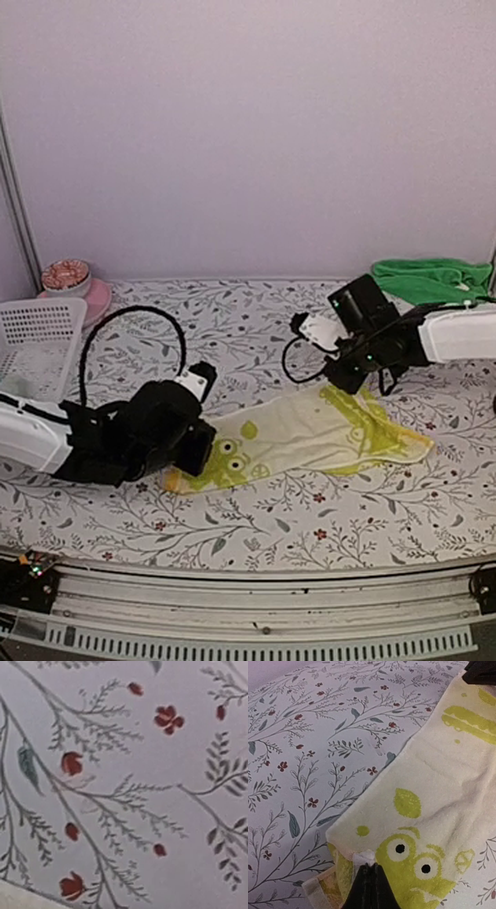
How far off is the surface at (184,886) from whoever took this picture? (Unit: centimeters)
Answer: 20.8
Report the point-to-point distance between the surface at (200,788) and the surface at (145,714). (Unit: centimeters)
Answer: 4.8
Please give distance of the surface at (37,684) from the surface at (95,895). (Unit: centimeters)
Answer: 10.1
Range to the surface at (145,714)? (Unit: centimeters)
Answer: 22.3
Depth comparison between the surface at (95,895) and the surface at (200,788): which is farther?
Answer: surface at (200,788)
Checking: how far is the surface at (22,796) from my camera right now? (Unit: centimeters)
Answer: 18.6
